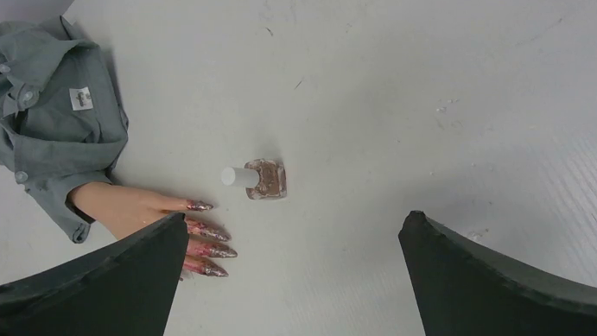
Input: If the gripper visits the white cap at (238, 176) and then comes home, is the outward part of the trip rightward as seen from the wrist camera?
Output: No
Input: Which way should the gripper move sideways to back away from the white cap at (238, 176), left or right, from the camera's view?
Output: Right
